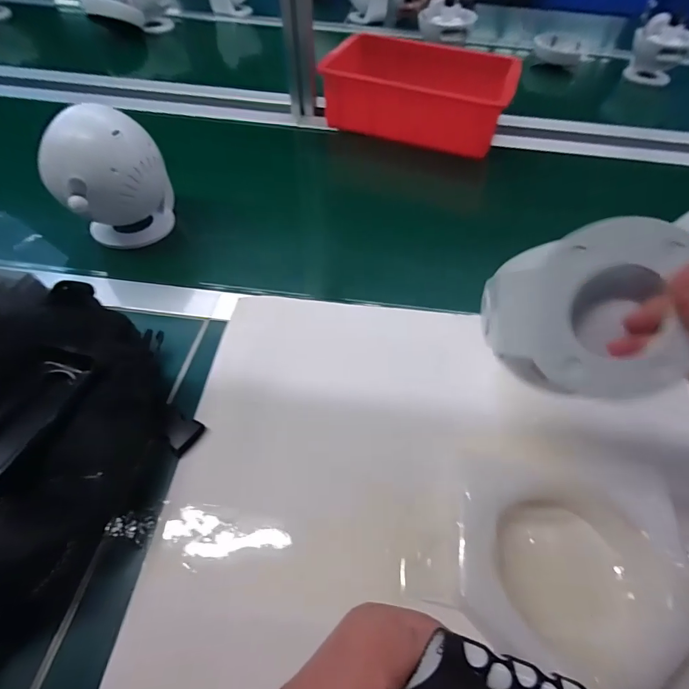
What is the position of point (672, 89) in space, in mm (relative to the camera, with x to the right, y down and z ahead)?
(698, -538, 821)

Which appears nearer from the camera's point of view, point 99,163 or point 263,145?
point 99,163

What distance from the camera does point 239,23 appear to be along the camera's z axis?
1.040m

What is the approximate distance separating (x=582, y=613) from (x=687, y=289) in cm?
20.9

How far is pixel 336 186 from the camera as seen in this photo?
80.1cm

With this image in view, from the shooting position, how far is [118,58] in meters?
0.945

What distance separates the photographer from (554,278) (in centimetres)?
20.5

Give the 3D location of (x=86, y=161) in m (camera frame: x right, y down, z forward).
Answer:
(-0.242, -0.171, 0.393)

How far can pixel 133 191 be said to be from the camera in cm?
44.4

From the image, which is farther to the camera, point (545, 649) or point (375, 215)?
point (375, 215)

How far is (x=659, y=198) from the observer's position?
2.082 ft

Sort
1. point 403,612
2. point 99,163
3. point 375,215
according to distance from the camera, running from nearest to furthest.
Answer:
point 403,612 < point 99,163 < point 375,215

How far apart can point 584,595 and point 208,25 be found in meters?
1.312

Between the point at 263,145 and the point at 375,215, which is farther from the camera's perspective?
the point at 375,215

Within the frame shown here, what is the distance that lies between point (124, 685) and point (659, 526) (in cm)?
35.4

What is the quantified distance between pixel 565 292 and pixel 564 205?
636 millimetres

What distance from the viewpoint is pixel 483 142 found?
0.607 meters

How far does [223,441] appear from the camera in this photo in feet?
1.085

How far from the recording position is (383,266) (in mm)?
864

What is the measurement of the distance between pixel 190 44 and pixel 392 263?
2.464 feet

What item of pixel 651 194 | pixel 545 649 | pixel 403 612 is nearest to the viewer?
pixel 403 612

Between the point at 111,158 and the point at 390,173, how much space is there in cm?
51.8

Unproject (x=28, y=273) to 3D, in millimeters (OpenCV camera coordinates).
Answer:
(-285, -63, 374)
